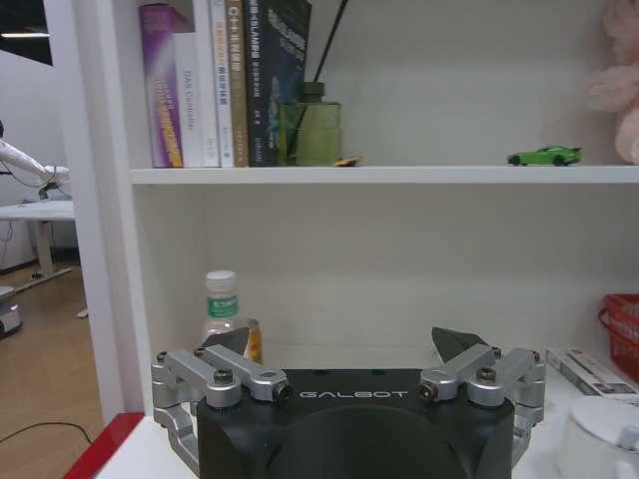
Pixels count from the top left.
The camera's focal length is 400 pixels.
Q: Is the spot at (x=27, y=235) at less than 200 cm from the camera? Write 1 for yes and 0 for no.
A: 0
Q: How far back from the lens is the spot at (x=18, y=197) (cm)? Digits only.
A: 377.3
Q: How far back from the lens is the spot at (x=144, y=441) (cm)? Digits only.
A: 50.4
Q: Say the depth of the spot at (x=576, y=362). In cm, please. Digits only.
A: 64.5
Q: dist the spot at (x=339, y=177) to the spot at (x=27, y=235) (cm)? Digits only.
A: 461.6
